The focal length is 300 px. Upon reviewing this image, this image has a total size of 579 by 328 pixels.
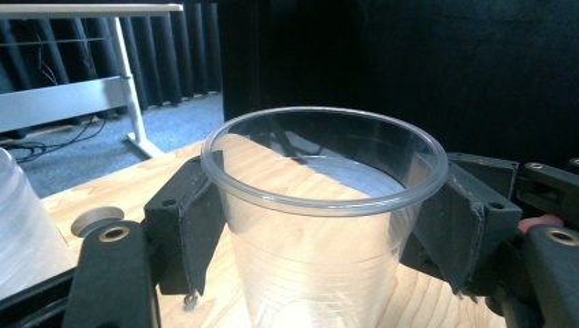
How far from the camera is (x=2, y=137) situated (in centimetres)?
161.1

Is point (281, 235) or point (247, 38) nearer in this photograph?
point (281, 235)

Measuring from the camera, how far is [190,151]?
45.5cm

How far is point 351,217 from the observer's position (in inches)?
2.55

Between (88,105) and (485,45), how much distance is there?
1668 millimetres

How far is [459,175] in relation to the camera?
85 millimetres

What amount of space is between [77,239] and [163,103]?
6.936 feet

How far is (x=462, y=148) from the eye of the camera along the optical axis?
38.84 inches

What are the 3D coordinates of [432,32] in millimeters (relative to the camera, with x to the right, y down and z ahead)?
(461, -427, 951)

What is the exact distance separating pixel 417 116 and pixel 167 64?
1750 mm

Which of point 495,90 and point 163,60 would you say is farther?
point 163,60

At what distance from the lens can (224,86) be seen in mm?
1357

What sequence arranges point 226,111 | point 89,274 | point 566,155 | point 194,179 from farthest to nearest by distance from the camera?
point 226,111 > point 566,155 > point 194,179 > point 89,274

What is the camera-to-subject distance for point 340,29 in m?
1.185

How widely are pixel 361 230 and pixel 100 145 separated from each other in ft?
6.388

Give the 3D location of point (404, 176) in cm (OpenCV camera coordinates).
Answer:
(4.0, 0.4, 10.4)

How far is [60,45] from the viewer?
5.255 ft

